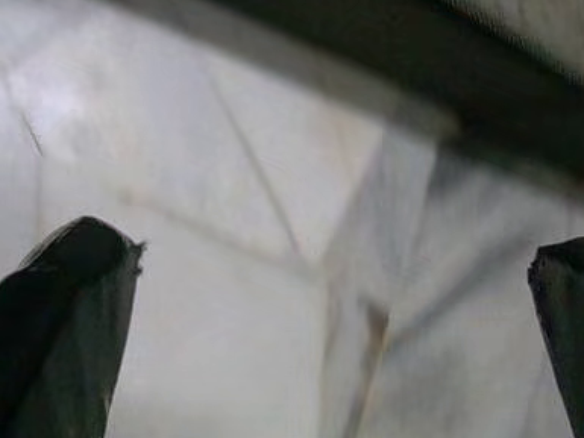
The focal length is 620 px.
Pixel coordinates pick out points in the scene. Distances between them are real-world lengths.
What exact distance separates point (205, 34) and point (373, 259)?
0.32 metres

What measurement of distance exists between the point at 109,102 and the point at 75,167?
70mm

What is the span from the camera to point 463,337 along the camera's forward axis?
807 mm

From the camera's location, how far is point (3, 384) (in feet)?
0.20

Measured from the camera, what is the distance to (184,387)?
0.63 meters

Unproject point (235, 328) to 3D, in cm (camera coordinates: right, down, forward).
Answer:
(-6.0, 11.6, 65.7)

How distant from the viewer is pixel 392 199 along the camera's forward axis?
0.74m

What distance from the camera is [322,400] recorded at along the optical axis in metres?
0.71

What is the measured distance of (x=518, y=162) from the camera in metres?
0.83

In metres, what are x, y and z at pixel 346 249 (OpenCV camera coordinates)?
(0.063, 0.035, 0.717)

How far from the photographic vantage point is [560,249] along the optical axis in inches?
3.83

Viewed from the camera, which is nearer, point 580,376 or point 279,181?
point 580,376

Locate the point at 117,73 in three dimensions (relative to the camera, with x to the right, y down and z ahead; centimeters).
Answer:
(-16.6, -13.8, 58.5)

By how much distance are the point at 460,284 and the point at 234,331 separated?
315 mm

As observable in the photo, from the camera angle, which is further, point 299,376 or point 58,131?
point 299,376

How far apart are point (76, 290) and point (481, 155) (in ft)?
2.57

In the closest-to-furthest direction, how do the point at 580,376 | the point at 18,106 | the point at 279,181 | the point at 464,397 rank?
the point at 580,376
the point at 18,106
the point at 279,181
the point at 464,397

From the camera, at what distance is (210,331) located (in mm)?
643

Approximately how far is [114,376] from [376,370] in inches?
27.00

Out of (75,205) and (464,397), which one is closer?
(75,205)

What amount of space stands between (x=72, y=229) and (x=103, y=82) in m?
0.52

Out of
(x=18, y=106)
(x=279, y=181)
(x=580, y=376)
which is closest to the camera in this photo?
(x=580, y=376)

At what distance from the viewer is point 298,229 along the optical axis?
26.97 inches
